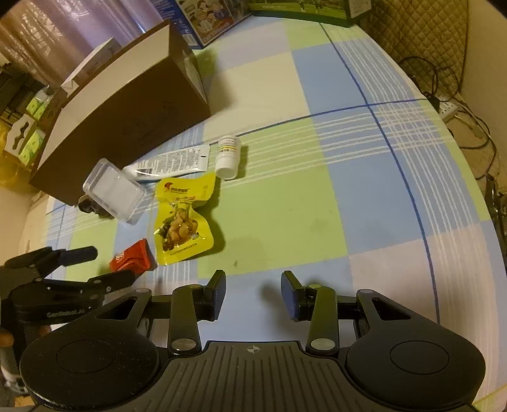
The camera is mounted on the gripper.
Vertically in the image, from the white bottle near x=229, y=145 to the yellow pouch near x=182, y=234: up or down?
Options: up | down
Answer: down
Assess: is the white bottle narrow enough for a finger spread of 2 inches?
Options: No | Yes
Answer: Yes
